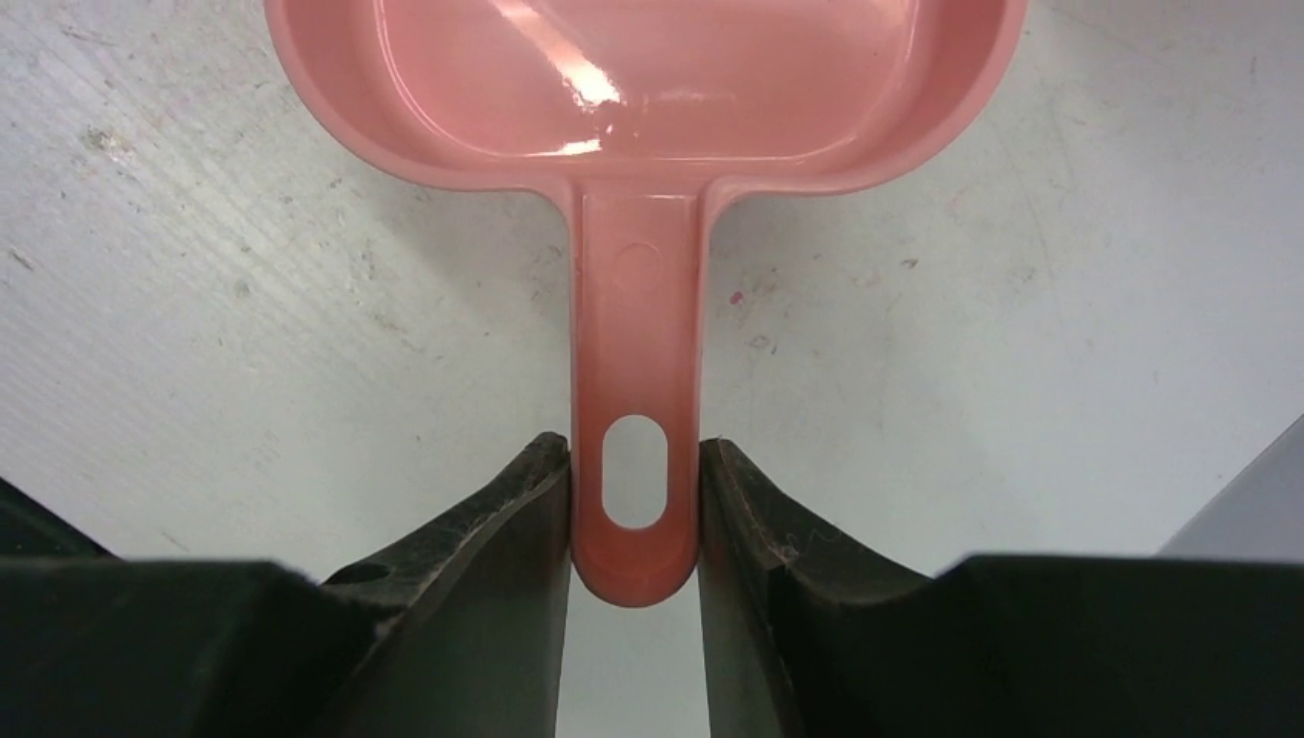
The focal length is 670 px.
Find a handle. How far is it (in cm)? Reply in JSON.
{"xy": [640, 231], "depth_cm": 12.4}
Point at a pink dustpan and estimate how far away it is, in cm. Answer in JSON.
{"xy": [645, 108], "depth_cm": 14.8}
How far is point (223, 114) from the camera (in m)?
0.197
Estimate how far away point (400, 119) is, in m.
0.144
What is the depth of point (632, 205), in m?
0.123
